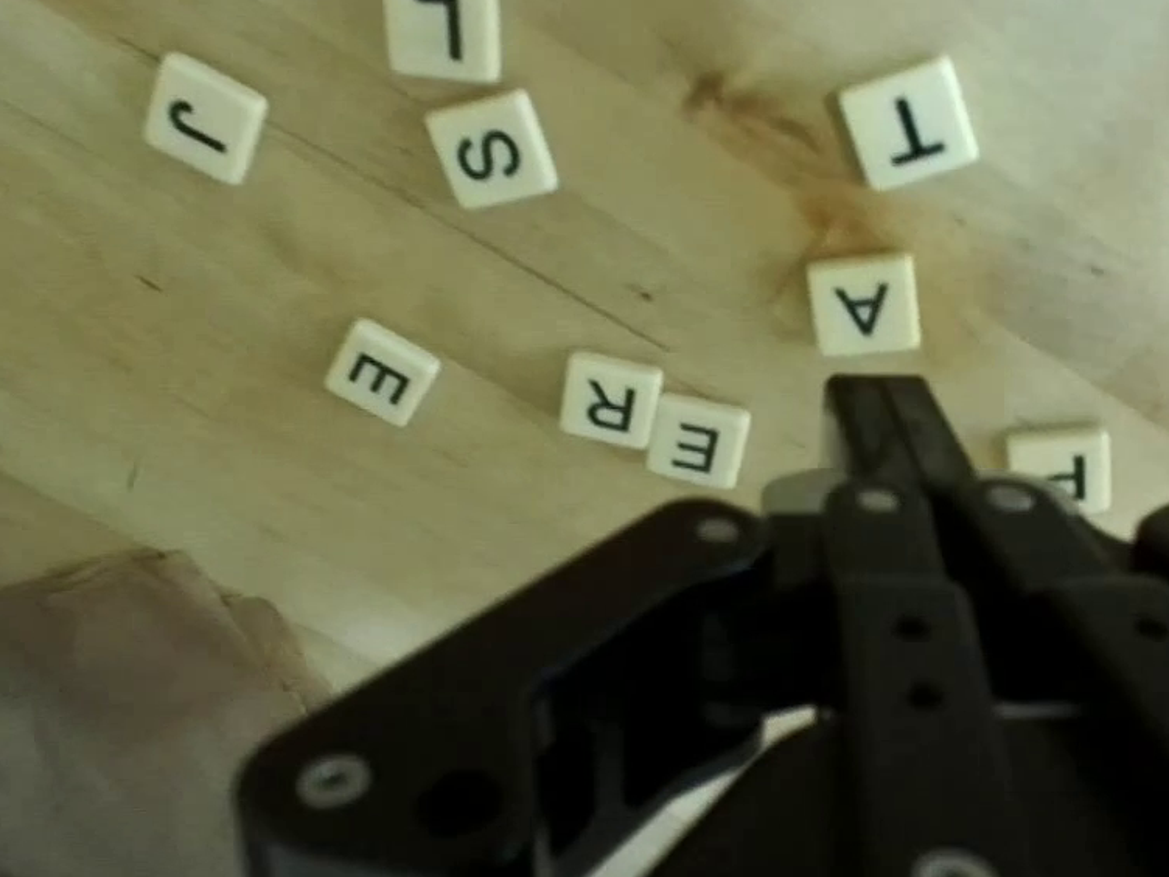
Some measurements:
The span of the tile at (866, 305) from edge to edge is 19 mm.
The estimated depth of the tile at (866, 305) from the camera is 208 mm.
Looking through the camera, the brown sheet at (114, 689) is about 298 mm away.
